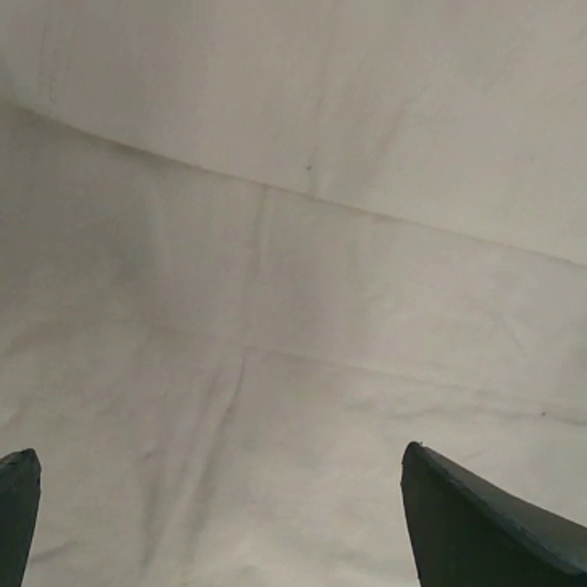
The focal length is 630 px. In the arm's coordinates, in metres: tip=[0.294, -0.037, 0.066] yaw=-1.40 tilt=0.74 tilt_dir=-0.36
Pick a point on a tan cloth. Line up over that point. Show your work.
Tan cloth: pixel (218, 328)
Where the gripper would land: (143, 401)
Gap right in the image: about 0.026 m
Gap up in the image: about 0.022 m
Image right, in the arm's axes = (cos(yaw), sin(yaw)) = (cos(-1.40), sin(-1.40)) = (0.170, -0.985)
Image up, in the arm's axes = (-sin(yaw), cos(yaw)) = (0.985, 0.170)
Move = gap right * image right + gap up * image up = 0.026 * (0.170, -0.985) + 0.022 * (0.985, 0.170) = (0.026, -0.022) m
Target = tip + move = (0.294, -0.037) + (0.026, -0.022) = (0.320, -0.059) m
Distance to move = sqrt(0.026^2 + (-0.022)^2) = 0.034 m
Lined up before moving (within 0.02 m)? 0.034 >= 0.02, so no
